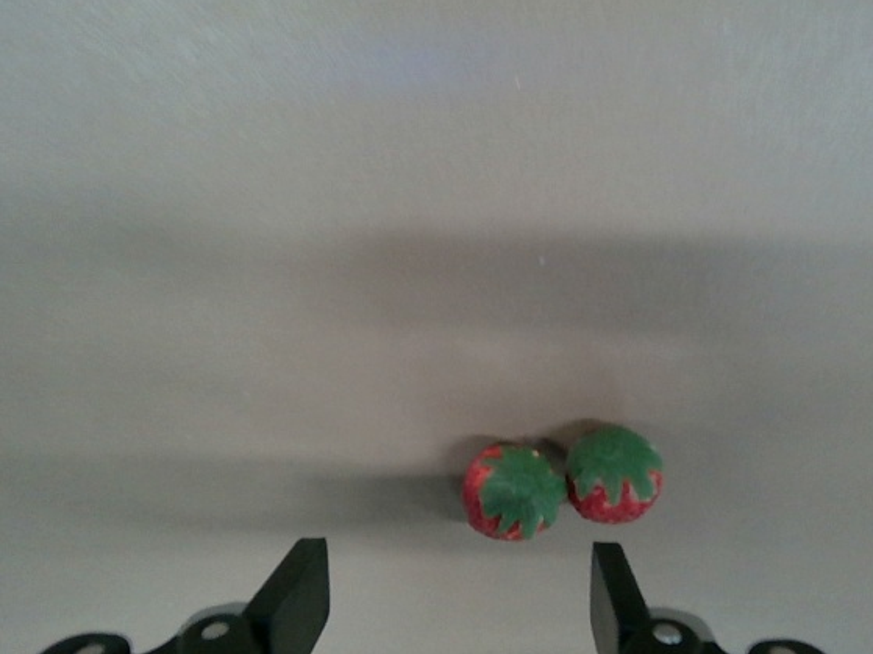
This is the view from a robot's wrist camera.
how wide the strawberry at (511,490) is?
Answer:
approximately 3.2 cm
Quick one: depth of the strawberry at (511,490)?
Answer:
approximately 18.2 cm
